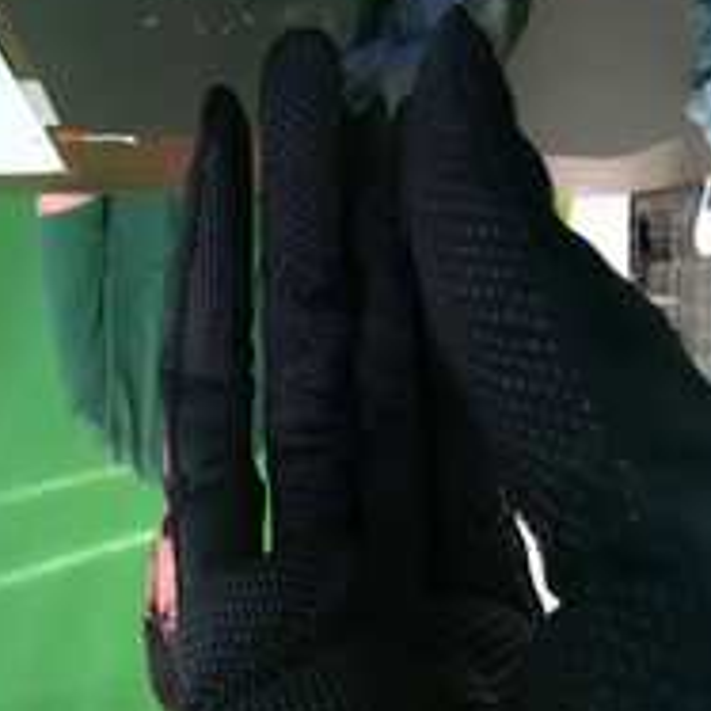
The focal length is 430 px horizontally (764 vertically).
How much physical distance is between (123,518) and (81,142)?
108.3 centimetres

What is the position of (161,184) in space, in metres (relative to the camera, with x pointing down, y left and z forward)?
(-0.072, 0.145, 0.319)

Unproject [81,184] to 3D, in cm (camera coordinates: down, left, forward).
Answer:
(-6.6, 18.8, 29.1)

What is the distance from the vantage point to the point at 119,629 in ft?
3.767

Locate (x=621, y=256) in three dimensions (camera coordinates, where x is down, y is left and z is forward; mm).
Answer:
(-329, -1574, 2551)

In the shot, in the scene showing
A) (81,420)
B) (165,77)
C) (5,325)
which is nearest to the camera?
(165,77)

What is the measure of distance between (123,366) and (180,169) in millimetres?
487

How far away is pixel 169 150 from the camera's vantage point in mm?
252

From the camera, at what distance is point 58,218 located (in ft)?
2.064

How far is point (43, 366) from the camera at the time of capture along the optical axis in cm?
104.9

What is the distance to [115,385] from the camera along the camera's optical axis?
27.10 inches

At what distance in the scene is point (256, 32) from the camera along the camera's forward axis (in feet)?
0.490

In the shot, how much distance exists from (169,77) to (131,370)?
0.608 meters

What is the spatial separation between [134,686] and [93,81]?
1.264m

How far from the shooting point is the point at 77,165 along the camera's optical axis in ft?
0.837

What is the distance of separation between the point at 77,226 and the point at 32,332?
550mm

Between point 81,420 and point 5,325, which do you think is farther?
point 5,325

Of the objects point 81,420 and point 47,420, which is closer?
point 81,420

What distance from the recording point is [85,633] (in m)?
1.111

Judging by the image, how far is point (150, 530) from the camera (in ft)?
3.852

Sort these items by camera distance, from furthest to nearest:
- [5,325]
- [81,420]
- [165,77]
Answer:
1. [5,325]
2. [81,420]
3. [165,77]

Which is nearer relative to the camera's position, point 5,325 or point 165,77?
point 165,77

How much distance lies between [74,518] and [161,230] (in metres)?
0.653
